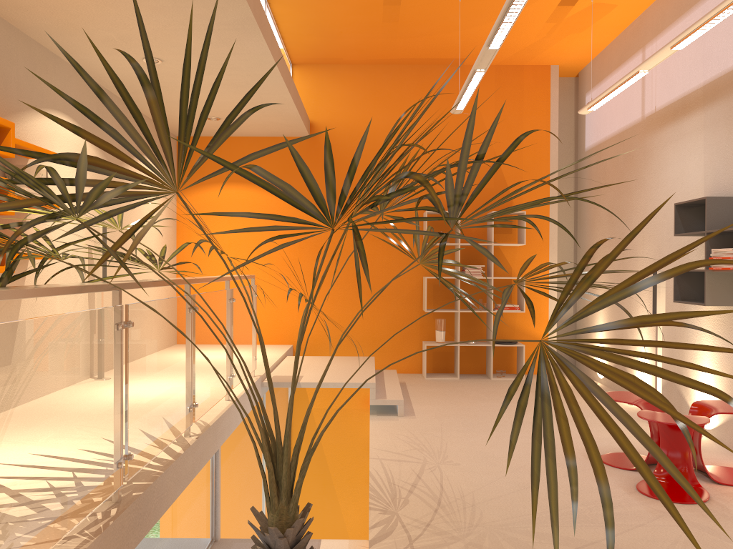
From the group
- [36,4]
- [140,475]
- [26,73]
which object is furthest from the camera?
[26,73]

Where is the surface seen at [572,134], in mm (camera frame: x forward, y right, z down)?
(8379, 2716, -1847)

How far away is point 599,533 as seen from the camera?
316cm

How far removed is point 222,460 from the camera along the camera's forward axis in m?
4.37

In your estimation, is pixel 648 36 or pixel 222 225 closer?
pixel 648 36

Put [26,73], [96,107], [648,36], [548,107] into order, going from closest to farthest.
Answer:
1. [26,73]
2. [96,107]
3. [648,36]
4. [548,107]

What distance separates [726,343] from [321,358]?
3.99 m

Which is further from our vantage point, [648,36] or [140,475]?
[648,36]

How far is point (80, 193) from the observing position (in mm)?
1856

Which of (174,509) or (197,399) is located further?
(197,399)

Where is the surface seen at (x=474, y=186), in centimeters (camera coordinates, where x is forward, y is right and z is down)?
(790, 134, -109)

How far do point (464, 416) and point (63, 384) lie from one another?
4.13 m

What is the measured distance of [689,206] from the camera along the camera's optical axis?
5.04m

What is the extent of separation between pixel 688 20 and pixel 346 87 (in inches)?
154

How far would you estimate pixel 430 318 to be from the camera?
26.0ft

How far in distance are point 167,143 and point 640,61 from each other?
5.72 m

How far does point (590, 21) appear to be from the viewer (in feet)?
21.2

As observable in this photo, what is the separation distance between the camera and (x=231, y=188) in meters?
7.92

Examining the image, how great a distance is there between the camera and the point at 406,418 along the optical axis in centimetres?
556

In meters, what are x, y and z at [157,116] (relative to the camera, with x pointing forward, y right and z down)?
(1.89, -0.62, -0.47)

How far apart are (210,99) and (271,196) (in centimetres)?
593

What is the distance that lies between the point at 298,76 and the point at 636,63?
3.89 metres

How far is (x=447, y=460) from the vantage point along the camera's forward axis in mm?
4361
